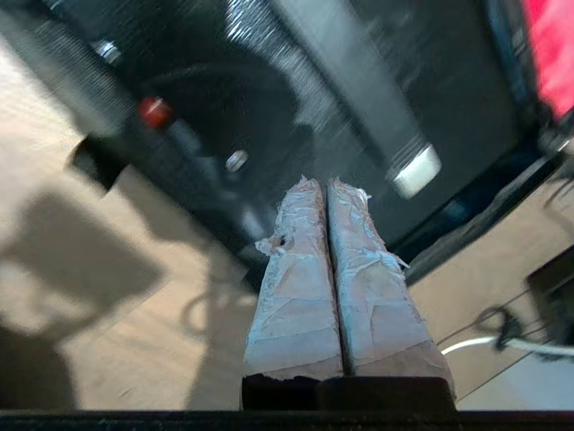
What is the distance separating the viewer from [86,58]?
0.175 metres

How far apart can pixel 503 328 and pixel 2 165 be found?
0.747 meters

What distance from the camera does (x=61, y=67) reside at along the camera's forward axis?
0.171 meters

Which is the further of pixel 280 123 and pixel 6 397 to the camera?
pixel 6 397

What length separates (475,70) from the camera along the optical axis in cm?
24.6

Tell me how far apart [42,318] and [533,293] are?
0.713 metres

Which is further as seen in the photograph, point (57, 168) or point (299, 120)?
point (57, 168)

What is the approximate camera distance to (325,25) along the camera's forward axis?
205 millimetres

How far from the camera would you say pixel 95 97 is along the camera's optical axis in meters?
0.181

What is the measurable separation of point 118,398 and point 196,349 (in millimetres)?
119

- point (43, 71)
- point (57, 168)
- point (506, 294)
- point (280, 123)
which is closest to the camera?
point (43, 71)

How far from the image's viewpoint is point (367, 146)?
0.248 meters

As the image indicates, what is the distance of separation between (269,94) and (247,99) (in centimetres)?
1.2

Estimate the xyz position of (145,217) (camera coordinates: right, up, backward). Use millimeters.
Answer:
(-144, -2, -389)

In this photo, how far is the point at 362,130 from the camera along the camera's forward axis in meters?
0.241

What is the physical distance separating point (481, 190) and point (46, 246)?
0.393m

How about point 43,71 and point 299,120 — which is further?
point 299,120

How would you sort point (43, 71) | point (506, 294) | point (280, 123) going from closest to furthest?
point (43, 71)
point (280, 123)
point (506, 294)

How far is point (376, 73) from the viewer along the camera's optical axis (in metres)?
0.227

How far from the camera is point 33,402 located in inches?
17.90

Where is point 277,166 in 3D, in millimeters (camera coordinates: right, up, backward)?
(-6, 30, -236)

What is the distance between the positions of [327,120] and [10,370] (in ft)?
1.469

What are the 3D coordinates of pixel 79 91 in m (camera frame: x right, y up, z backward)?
(-0.096, 0.058, -0.177)
